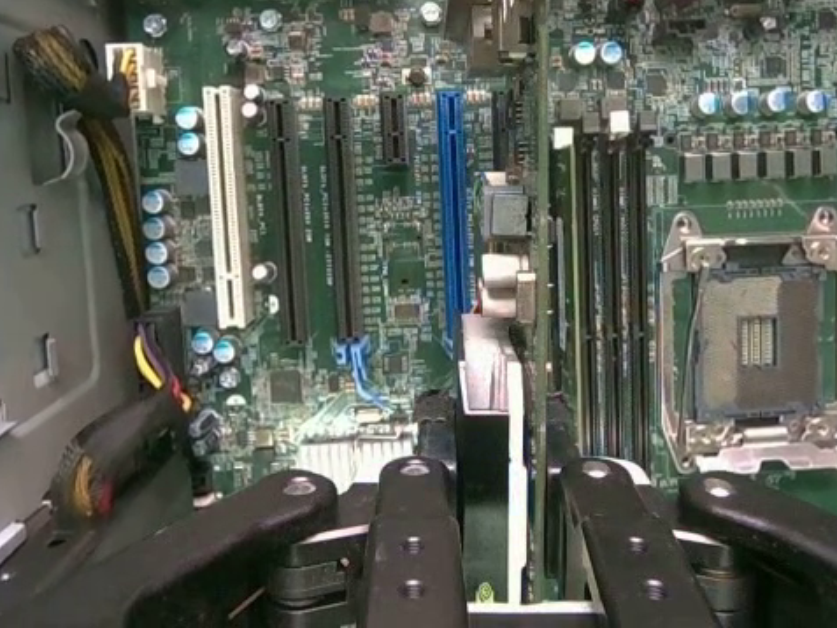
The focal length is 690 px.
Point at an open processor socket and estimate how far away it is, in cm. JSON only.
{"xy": [762, 341], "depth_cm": 26.8}
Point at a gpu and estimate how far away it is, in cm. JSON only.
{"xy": [490, 427], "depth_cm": 12.1}
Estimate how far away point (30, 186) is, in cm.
19.9
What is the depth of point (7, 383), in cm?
18.3
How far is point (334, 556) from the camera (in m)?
0.097
